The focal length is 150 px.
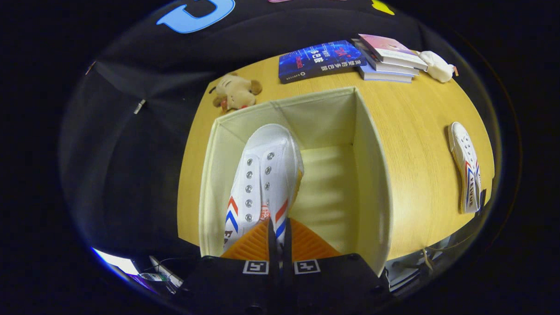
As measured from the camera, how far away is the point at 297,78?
392 mm

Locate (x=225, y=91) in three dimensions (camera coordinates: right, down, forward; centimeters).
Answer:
(-17.7, -25.0, 43.2)

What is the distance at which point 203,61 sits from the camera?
55.8cm

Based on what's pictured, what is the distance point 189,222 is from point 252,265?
1.499 feet

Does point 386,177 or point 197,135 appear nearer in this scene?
point 386,177

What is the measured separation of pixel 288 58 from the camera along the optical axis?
0.416 metres

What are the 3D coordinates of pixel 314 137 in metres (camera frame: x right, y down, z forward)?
(0.057, -0.039, 0.247)

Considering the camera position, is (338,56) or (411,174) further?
(338,56)

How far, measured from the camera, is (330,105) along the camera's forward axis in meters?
0.157

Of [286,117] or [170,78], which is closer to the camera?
[286,117]

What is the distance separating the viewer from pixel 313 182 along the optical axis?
28.3 centimetres

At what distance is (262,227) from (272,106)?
0.487 feet

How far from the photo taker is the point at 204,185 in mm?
166

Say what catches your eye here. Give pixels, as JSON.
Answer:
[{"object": "storage box", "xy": [372, 182]}, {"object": "white shoe", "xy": [263, 178]}]

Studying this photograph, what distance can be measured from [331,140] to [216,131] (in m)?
0.189

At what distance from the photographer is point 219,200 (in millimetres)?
179

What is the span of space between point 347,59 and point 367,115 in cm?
32.7

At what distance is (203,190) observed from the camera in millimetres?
164
